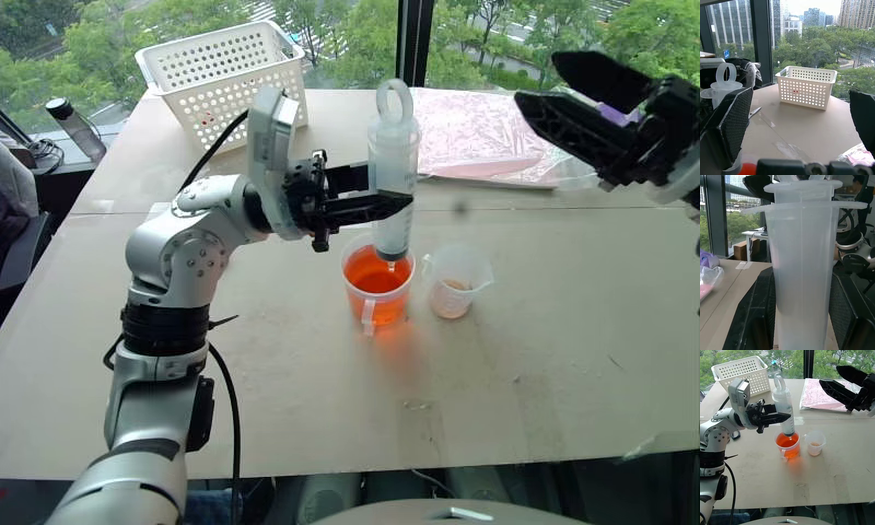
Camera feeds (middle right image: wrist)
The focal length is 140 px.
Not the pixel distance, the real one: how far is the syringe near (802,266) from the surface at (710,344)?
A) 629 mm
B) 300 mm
B
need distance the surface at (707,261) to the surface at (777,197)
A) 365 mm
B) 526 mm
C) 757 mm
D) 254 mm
B
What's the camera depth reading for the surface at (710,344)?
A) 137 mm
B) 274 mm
B
